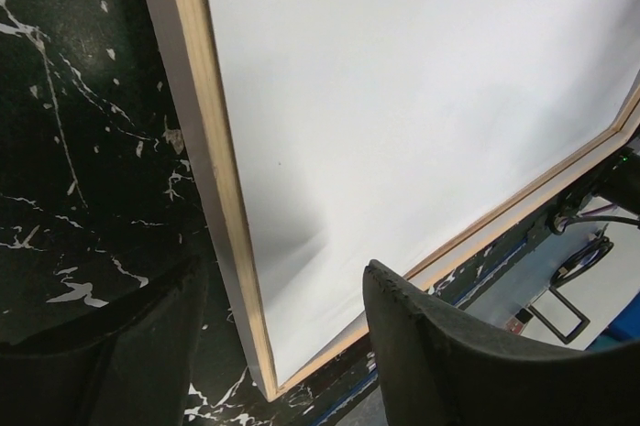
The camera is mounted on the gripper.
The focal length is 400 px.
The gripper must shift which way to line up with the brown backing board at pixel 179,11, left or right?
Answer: left
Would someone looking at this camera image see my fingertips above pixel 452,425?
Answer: yes
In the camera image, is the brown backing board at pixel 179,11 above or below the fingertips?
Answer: above
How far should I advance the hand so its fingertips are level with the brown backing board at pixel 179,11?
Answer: 10 millimeters
